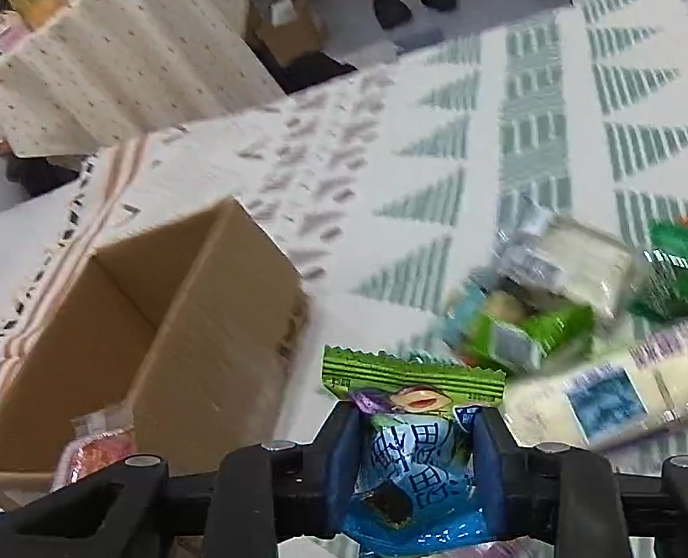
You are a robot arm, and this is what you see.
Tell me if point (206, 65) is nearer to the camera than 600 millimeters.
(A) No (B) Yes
(A)
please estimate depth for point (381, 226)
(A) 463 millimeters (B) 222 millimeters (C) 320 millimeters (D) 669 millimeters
(A)
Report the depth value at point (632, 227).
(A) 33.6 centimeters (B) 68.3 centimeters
(A)
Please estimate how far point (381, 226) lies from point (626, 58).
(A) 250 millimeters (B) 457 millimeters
(A)
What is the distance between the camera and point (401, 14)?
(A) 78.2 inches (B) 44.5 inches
(A)
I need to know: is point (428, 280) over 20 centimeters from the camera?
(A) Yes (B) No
(A)
